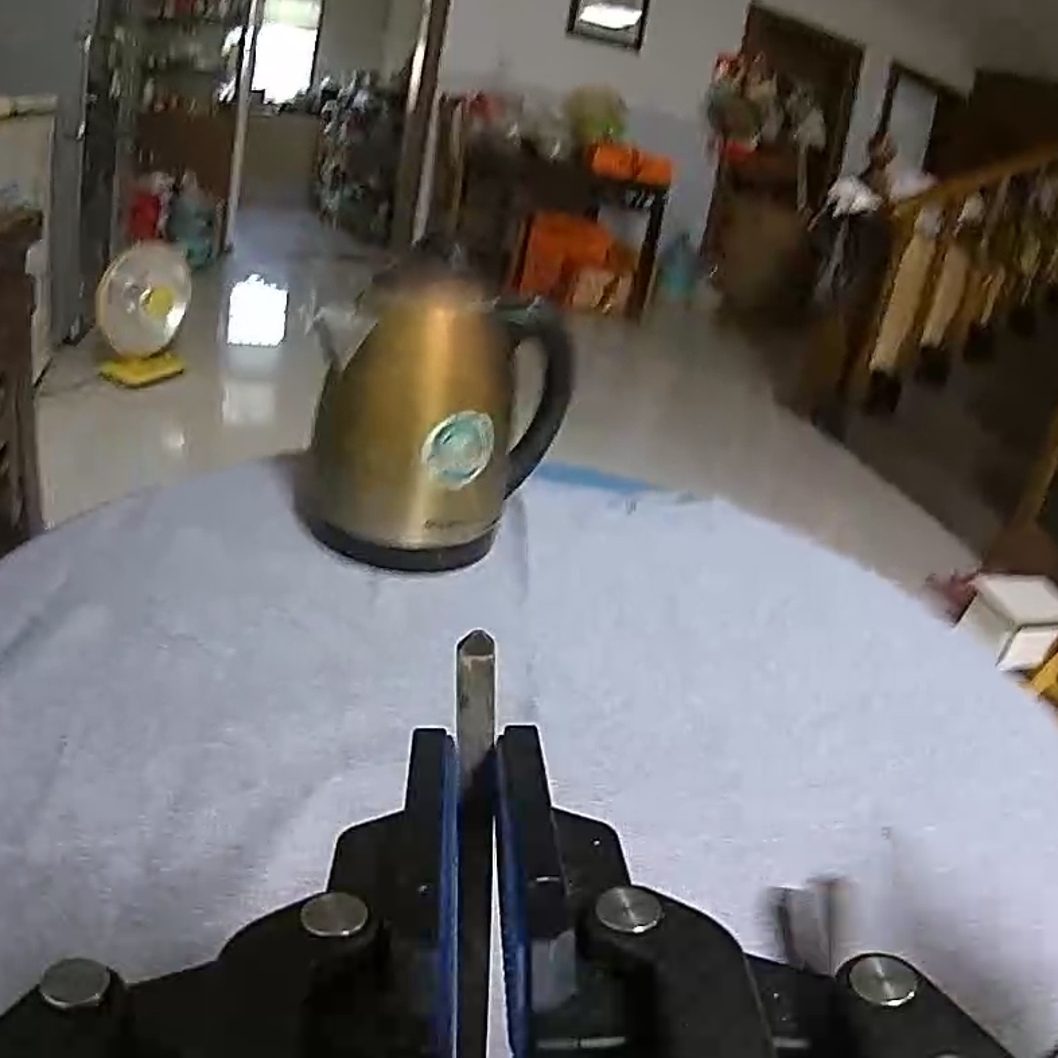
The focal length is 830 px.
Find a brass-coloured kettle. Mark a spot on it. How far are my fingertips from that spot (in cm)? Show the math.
Where the fingertips would meet: pixel (458, 753), depth: about 13.1 cm
Brass-coloured kettle: pixel (412, 469), depth: about 57.3 cm
Forward = object depth - fingertip depth = 57.3 - 13.1 = 44.2 cm
Right of the fingertips: about -3.2 cm
Down from the fingertips: about -8.3 cm
Total distance = sqrt(forward^2 + right^2 + down^2) = sqrt(44.2^2 + (-3.2)^2 + (-8.3)^2) = 45.1 cm
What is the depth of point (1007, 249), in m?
2.935
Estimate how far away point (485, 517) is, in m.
0.621
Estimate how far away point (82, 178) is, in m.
2.426
